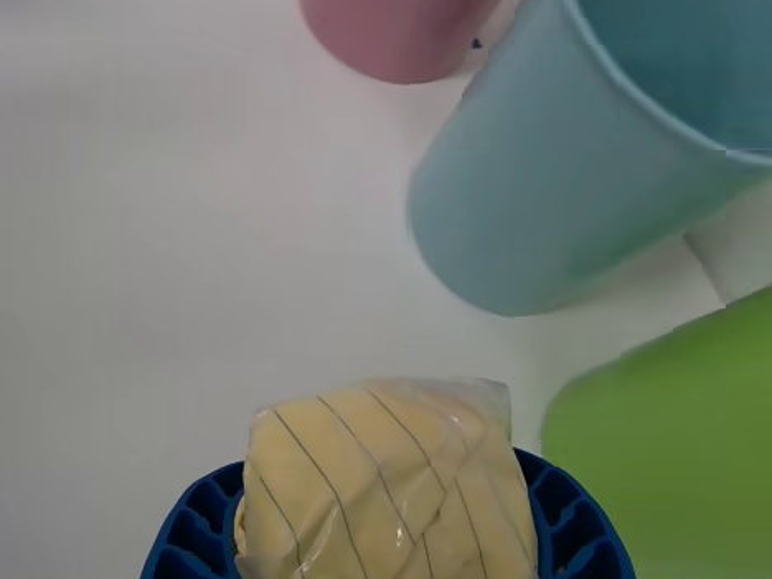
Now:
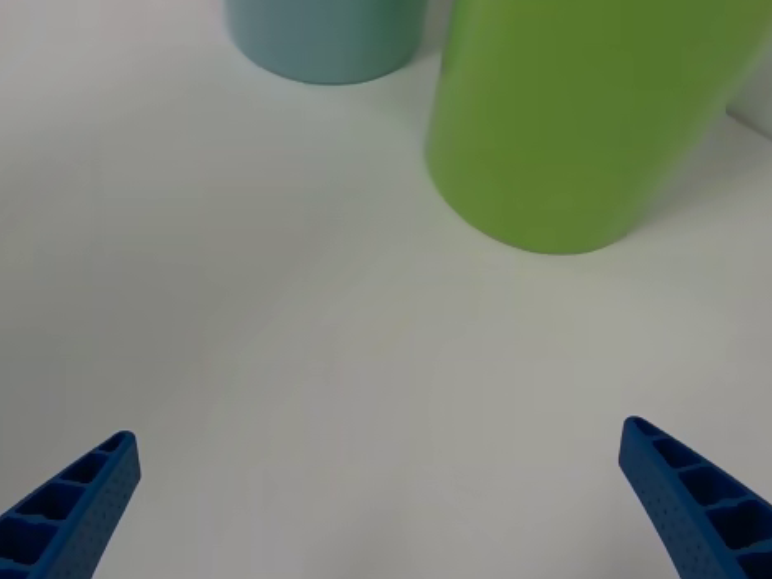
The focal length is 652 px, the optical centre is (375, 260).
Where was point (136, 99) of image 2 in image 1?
[301, 264]
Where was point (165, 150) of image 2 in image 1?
[313, 340]
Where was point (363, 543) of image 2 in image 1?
out of view
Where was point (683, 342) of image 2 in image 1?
out of view
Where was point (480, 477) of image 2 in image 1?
out of view
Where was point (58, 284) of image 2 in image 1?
[178, 469]
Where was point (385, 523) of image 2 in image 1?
out of view
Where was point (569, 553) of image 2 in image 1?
out of view
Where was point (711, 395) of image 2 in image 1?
out of view
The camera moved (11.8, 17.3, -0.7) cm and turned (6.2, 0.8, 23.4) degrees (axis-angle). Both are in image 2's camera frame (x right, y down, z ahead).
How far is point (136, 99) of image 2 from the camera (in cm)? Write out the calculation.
Match in image 1: (301, 264)
Lens distortion: small
Corrected for the turn = (301, 264) rotated by (-6.2, -0.8, -23.4) degrees = (313, 364)
Shift in y = 364 - 99 = 265 px
Pixels from centre = 364 - 260 = 104 px
Depth = (focal length · move down - pixels from centre · move ahead) / shift = (652 · 17.3 - 104 · (-0.7)) / 265 = (11279.6 - (-72.8)) / 265 = 11352.4 / 265 = 42.8 cm
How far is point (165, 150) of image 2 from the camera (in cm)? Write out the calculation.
Match in image 1: (313, 340)
Lens distortion: small
Corrected for the turn = (313, 340) rotated by (-6.2, -0.8, -23.4) degrees = (355, 432)
Shift in y = 432 - 150 = 282 px
Pixels from centre = 432 - 260 = 172 px
Depth = (focal length · move down - pixels from centre · move ahead) / shift = (652 · 17.3 - 172 · (-0.7)) / 282 = (11279.6 - (-120.4)) / 282 = 11400 / 282 = 40.4 cm
